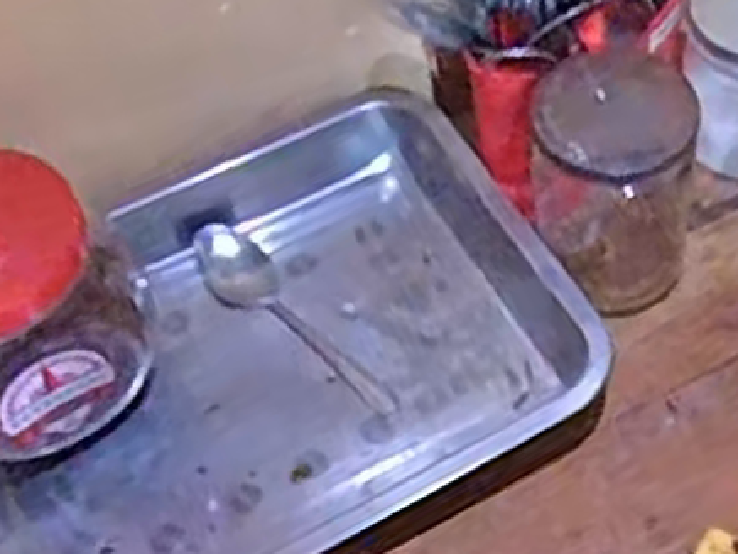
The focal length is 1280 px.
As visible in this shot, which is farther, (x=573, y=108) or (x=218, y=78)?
(x=218, y=78)

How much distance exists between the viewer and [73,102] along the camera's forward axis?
2.304 ft

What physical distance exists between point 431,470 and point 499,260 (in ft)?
0.436

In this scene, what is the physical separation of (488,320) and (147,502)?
0.668 feet

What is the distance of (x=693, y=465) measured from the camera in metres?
0.648

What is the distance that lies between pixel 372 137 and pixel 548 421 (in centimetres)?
22.2

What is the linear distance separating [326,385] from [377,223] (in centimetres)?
11.3

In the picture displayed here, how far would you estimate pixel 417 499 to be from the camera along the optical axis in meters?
0.655

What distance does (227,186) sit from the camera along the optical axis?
786 mm

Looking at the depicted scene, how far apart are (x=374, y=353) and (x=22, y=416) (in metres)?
0.183

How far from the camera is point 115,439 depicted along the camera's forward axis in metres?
0.700

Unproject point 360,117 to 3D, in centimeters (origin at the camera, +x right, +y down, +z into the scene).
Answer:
(-0.5, -9.5, 77.6)

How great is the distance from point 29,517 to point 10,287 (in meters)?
0.130

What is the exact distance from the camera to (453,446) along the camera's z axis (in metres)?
0.664

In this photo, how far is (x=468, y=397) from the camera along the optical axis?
2.228 feet

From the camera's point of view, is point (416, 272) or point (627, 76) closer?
point (627, 76)

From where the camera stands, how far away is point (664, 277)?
716 mm

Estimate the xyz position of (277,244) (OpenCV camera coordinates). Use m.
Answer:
(-0.053, -0.019, 0.763)

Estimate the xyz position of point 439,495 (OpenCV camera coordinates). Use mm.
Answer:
(36, 112, 657)

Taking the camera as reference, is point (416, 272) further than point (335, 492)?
Yes

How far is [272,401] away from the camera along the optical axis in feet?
2.283
